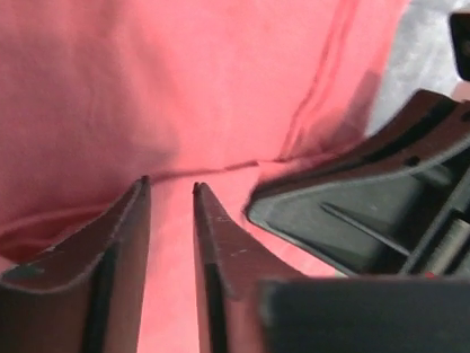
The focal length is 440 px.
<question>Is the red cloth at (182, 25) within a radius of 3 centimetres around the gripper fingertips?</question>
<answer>no</answer>
